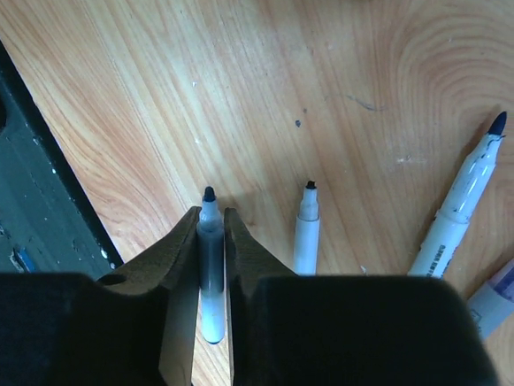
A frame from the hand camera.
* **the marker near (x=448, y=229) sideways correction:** right 8.0 cm
